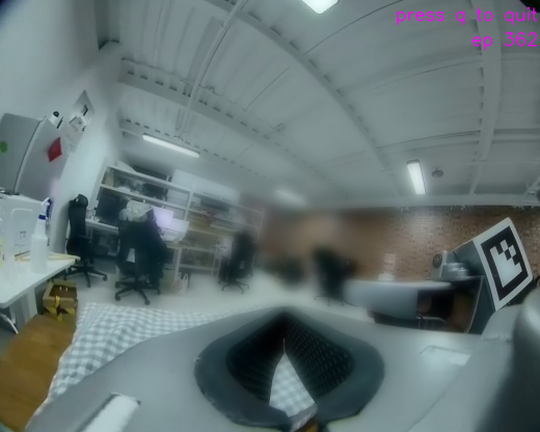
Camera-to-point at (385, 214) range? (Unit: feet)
Estimated at 10.7 feet.
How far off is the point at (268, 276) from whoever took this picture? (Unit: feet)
About 15.2 feet.
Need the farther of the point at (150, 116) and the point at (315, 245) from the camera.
It would be the point at (315, 245).
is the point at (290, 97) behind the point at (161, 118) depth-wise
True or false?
false
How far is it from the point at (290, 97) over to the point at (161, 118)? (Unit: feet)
Somewhere around 8.1 feet.
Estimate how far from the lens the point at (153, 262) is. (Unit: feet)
I'd estimate 5.2 feet.
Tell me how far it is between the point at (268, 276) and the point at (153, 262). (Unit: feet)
I get 11.8 feet.
